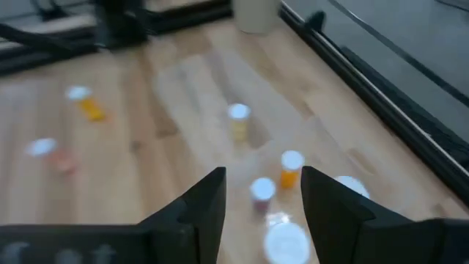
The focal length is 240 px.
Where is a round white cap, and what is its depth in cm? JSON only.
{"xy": [262, 186], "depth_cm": 27.7}
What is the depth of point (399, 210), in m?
0.312
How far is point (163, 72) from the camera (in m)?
0.482
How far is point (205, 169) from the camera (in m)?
0.356
